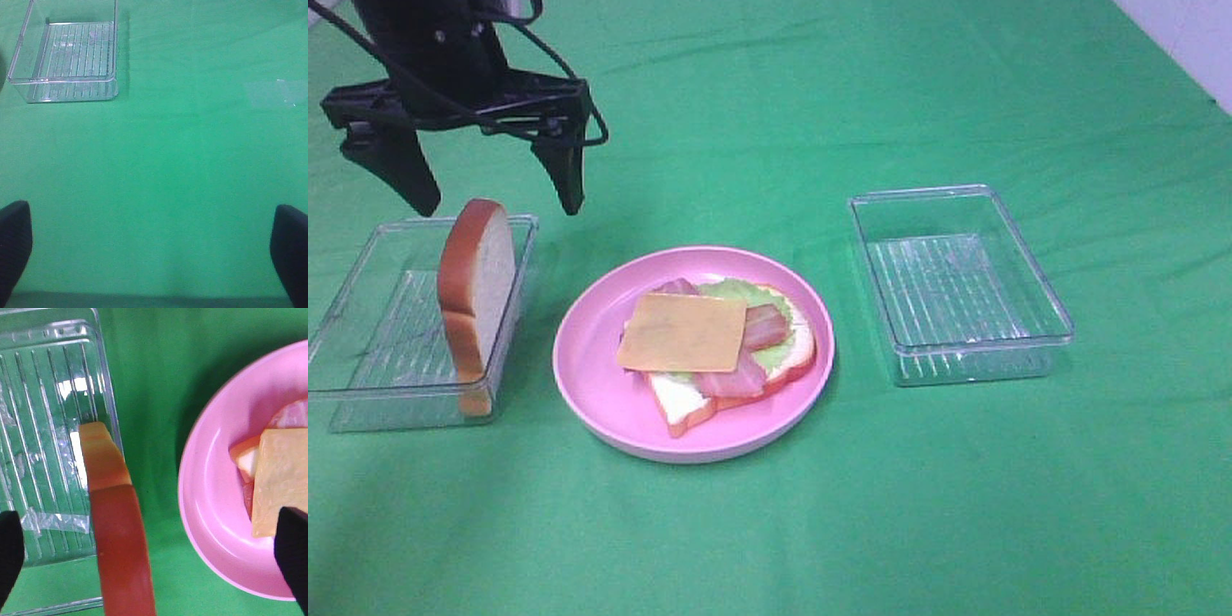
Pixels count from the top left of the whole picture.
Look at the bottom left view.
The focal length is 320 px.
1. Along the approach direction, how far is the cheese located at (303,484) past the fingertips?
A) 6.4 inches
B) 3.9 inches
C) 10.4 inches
B)
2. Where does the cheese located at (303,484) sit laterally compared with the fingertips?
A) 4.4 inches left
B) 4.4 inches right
B)
